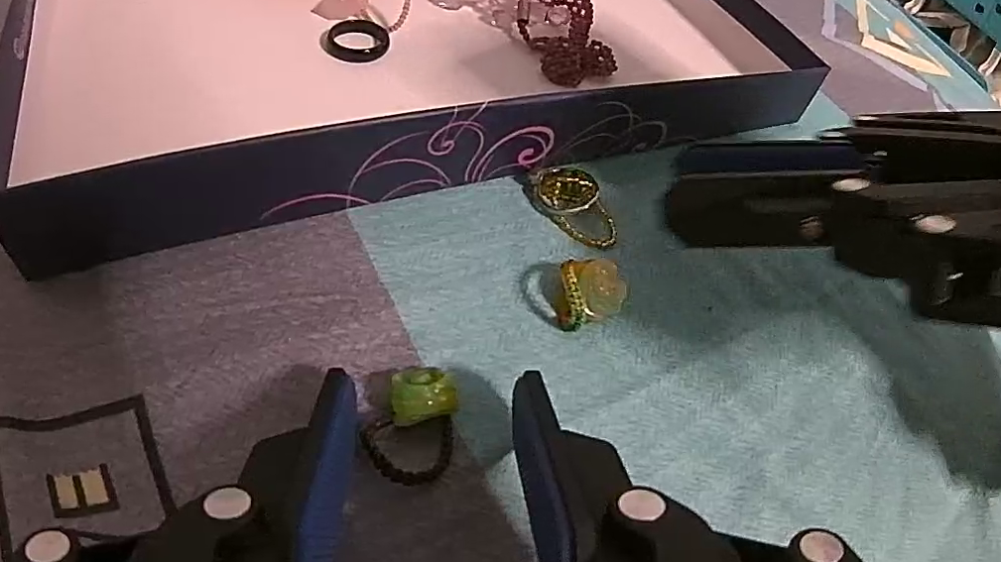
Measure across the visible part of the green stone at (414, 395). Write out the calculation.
Actual span ≈ 1.4 cm
Edges: (391, 401), (455, 385)
Span in the image = √((455 − 391)² + (401 − 385)²) = 66 px
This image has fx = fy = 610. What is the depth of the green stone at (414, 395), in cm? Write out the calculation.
Distance from the camera = focal length × actual span ÷ span in the image = 610 × 1.4 ÷ 66 = 12.9 cm
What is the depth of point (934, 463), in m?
0.13
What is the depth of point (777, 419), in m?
0.14
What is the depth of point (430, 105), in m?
0.20
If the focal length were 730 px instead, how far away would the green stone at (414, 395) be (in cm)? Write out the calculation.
Distance from the camera = focal length × actual span ÷ span in the image = 730 × 1.4 ÷ 66 = 15.5 cm
